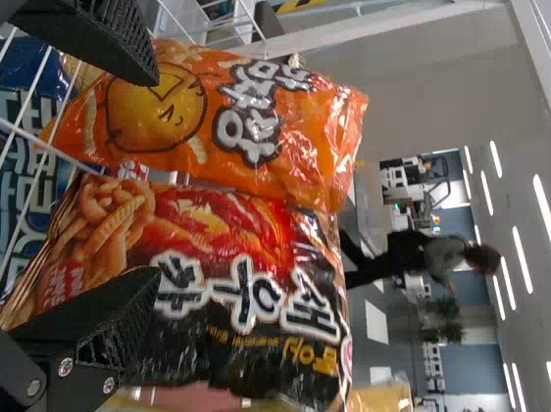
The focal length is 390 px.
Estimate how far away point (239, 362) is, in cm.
20.9
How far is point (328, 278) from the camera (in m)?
0.259
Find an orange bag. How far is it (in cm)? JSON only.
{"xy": [265, 128], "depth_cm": 28.4}
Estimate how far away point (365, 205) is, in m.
6.332
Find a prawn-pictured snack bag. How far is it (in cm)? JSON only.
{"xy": [250, 319], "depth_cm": 21.7}
